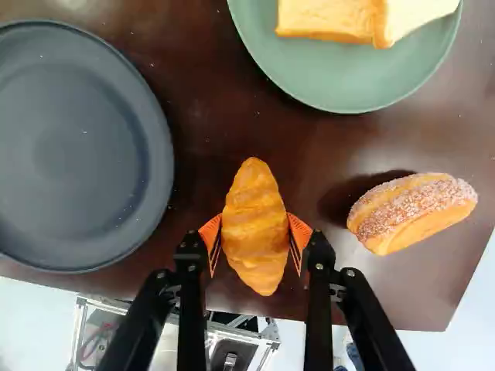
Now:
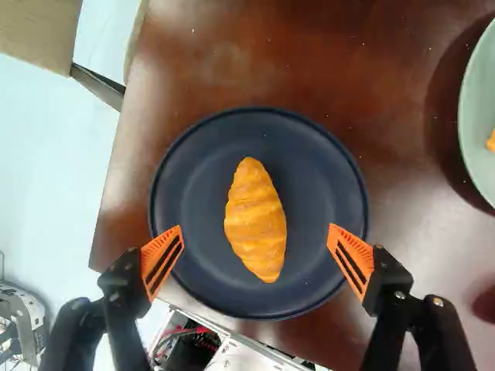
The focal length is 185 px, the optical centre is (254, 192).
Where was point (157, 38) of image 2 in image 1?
out of view
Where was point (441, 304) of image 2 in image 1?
on the gripper
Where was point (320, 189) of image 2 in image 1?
[115, 106]
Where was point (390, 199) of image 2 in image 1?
[198, 108]
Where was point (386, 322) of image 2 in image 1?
on the gripper
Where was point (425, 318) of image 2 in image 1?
on the gripper
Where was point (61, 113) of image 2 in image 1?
out of view
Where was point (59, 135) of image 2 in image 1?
out of view
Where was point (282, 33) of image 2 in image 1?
out of view
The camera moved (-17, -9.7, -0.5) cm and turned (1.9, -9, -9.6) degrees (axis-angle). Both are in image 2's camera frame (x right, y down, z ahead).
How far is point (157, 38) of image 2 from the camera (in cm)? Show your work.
Same point in image 1: out of view, so can't triangulate
Depth ≈ 20.5 cm
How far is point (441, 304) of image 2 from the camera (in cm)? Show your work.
Same point in image 1: it moves with the camera, so can't triangulate
Depth ≈ 9.6 cm
